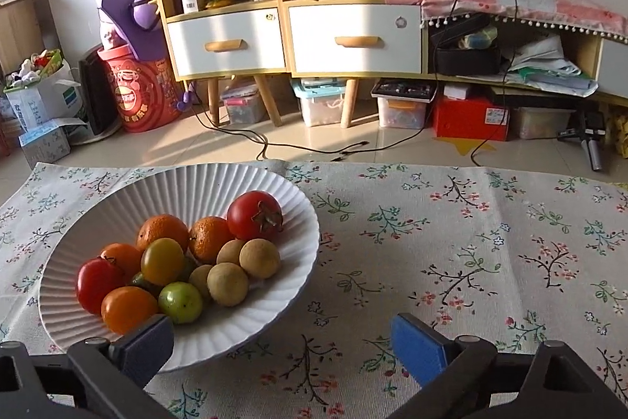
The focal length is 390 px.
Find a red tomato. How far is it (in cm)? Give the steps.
Pixel: (254, 215)
Opposite edges: (226, 217), (282, 214)
Size in the image = sqrt((282 - 226)^2 + (217 - 214)^2) = 56 px
Actual size: about 3.9 cm
Distance from the camera = focal length * actual size / size in the image = 390 * 3.9 / 56 = 27.2 cm
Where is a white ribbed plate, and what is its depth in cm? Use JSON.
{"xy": [193, 192], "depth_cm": 33.4}
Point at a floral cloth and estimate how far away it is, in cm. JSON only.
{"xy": [516, 260], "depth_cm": 25.6}
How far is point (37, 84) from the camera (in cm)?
126.0
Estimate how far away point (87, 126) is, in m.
1.39
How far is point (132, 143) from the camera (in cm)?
131.0
